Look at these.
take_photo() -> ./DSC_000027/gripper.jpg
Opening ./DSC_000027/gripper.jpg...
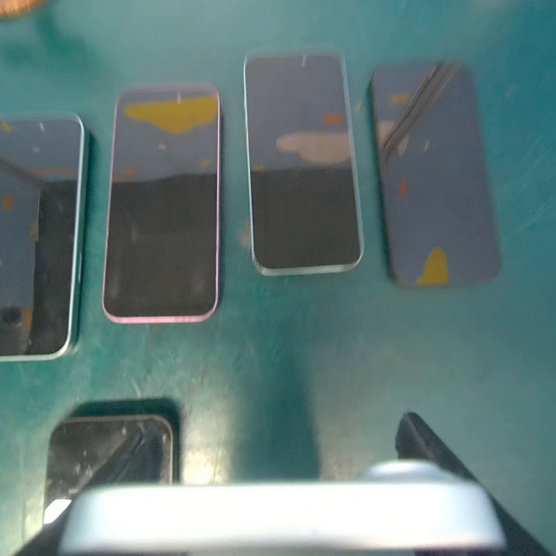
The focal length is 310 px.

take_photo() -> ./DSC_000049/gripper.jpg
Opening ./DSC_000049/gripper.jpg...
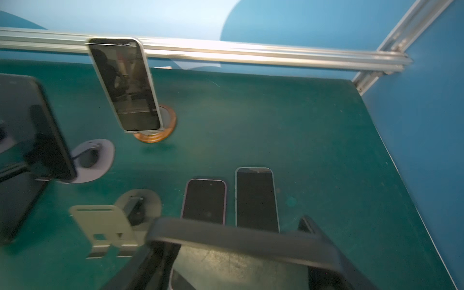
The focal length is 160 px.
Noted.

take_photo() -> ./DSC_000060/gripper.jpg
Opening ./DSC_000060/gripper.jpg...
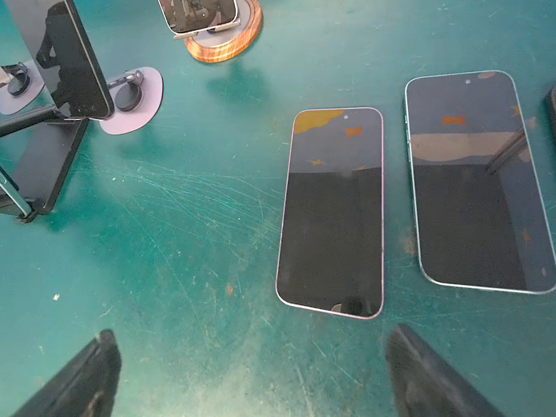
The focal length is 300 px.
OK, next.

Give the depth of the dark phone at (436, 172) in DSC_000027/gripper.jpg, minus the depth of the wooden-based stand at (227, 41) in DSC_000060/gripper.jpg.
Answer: -10.8 centimeters
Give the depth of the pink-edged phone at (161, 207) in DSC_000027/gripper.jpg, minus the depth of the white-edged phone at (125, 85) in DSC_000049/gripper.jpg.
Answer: -4.8 centimeters
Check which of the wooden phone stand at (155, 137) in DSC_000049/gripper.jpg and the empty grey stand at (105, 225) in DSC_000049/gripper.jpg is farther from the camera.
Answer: the wooden phone stand
